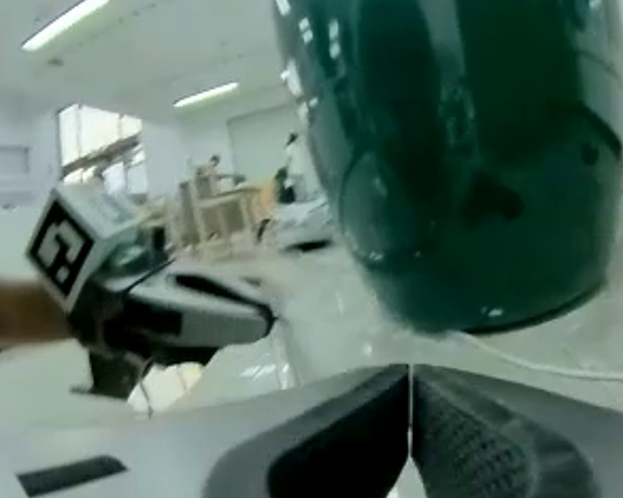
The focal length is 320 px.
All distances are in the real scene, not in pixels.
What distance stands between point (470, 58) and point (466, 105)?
50 mm

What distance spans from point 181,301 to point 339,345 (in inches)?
13.75

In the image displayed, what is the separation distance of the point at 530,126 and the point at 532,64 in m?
0.066

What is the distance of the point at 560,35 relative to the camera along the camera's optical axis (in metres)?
0.214

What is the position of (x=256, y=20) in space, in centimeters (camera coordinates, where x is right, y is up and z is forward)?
(-95.4, 314.2, 399.6)

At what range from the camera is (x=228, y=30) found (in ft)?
13.666

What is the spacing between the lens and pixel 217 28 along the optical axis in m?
4.057

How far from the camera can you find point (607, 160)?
26.3cm

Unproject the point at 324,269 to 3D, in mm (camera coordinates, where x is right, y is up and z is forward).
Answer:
(43, -71, 1151)

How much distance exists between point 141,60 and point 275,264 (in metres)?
4.866

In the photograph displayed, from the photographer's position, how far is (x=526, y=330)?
1.200 ft

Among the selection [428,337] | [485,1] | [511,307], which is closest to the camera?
[485,1]

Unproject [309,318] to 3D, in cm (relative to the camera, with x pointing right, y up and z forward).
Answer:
(-0.7, -15.2, 72.6)

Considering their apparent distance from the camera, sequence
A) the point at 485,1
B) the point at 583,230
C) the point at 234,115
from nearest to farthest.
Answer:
1. the point at 485,1
2. the point at 583,230
3. the point at 234,115

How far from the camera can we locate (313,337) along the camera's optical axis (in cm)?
61.6

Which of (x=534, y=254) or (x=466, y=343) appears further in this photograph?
(x=466, y=343)

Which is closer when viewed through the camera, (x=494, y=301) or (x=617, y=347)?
(x=617, y=347)

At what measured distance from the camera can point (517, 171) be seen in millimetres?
294

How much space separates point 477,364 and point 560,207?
219mm

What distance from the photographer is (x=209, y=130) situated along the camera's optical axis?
6.100 metres

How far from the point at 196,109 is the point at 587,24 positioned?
6842 millimetres

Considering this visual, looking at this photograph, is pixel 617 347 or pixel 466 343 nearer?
pixel 617 347

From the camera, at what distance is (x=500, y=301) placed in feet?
1.223
